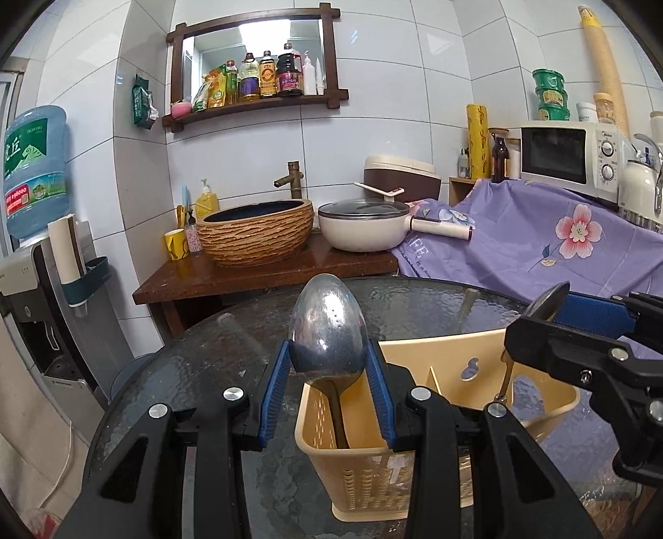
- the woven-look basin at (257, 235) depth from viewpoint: 66.3 cm
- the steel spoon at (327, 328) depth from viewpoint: 11.2 cm
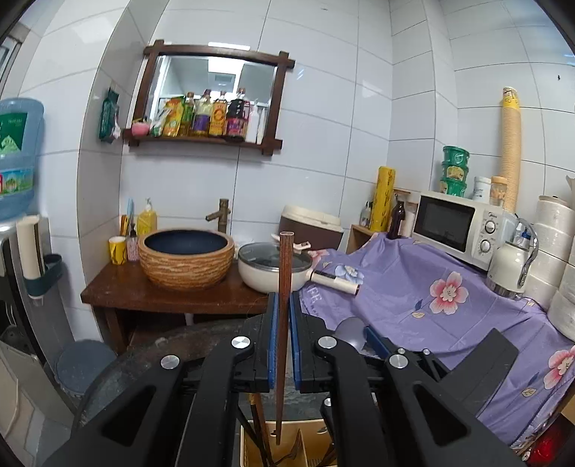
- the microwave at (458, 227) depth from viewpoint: 75.7 cm
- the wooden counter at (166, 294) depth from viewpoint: 68.9 cm
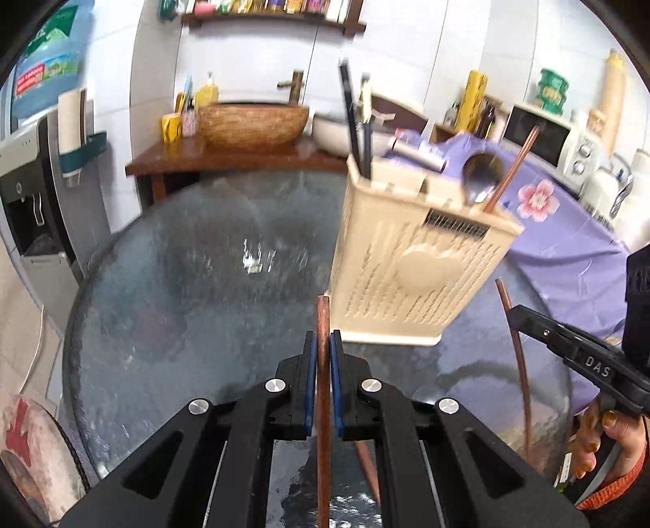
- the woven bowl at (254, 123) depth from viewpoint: 59.4 cm
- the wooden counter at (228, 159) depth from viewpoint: 61.5 cm
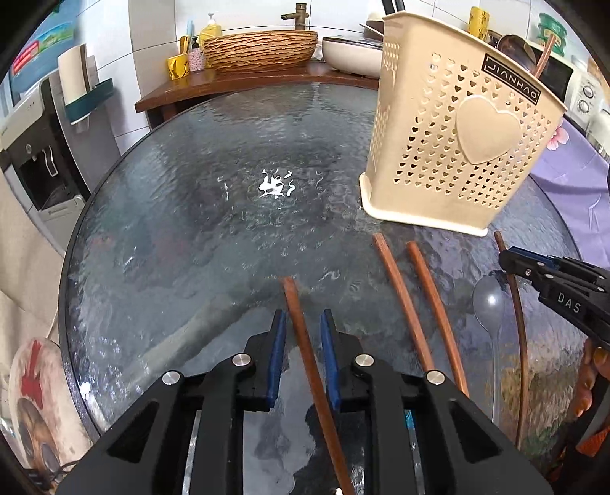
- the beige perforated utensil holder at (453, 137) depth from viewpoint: 11.1 cm
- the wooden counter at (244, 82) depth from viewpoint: 50.5 cm
